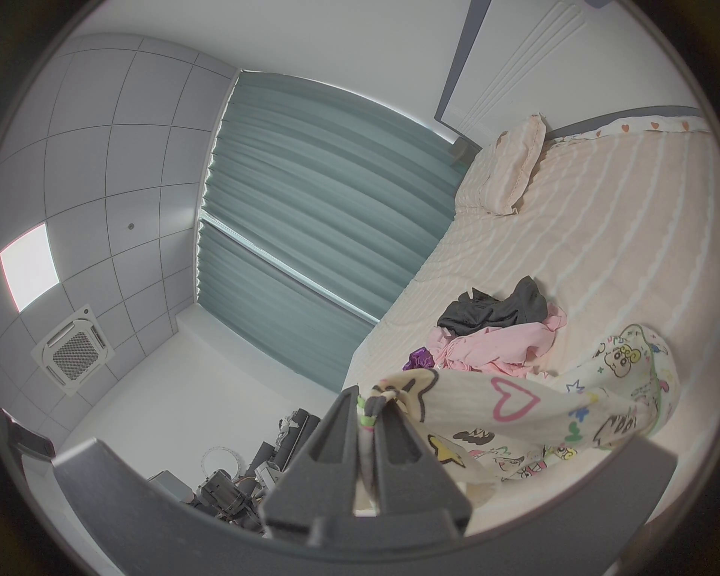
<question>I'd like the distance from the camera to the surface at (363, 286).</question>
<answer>1.917 m</answer>
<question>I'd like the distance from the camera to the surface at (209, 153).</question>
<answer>1.546 m</answer>
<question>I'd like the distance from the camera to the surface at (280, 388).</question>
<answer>2.447 m</answer>
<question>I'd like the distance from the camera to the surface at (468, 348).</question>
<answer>0.360 m</answer>
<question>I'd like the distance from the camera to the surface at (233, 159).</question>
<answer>1.571 m</answer>
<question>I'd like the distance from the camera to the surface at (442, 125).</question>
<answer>1.005 m</answer>
